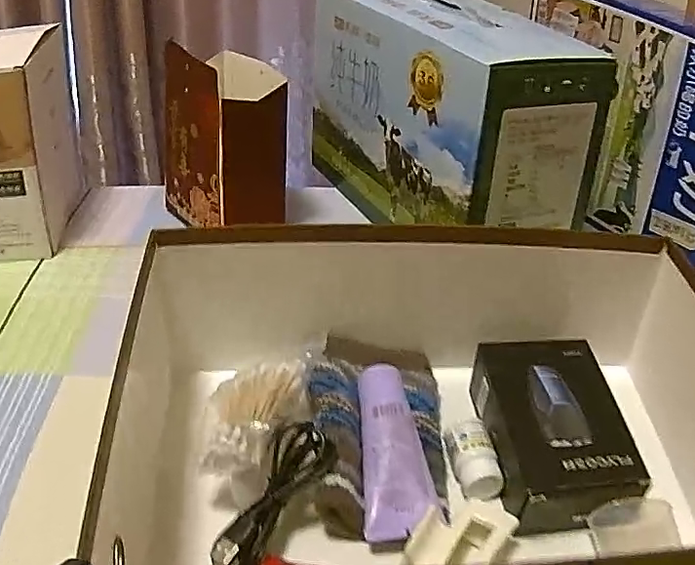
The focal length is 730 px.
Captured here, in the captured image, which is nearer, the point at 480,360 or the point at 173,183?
the point at 480,360

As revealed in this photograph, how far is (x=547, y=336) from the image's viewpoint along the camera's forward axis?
496 millimetres

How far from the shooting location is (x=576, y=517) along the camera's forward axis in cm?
38.5

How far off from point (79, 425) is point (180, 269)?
0.123m

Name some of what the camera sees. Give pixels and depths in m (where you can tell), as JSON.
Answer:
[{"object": "black cable", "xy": [278, 489]}, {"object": "dark red paper bag", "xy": [229, 142], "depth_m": 0.557}, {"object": "purple tube", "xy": [395, 455], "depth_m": 0.395}, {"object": "black shaver box", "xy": [556, 435], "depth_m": 0.401}, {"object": "small white bottle", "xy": [475, 460], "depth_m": 0.408}]

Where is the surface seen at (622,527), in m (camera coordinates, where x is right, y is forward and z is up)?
(0.165, 0.394, -0.141)

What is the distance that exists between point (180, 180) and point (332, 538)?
0.362 metres

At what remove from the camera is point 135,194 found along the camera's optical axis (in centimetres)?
70.1

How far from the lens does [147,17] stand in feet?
4.457

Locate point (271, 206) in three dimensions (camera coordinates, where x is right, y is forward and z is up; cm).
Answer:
(-6.5, 62.3, 6.6)

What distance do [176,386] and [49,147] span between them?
25.8 centimetres

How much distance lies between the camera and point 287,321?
1.551 feet

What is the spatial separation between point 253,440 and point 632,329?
0.945ft

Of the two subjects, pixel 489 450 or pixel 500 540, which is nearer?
pixel 500 540

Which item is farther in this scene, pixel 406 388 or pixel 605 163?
pixel 605 163

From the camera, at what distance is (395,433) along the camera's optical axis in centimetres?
40.5

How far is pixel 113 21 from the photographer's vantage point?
4.356 feet

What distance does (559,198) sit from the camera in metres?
0.564
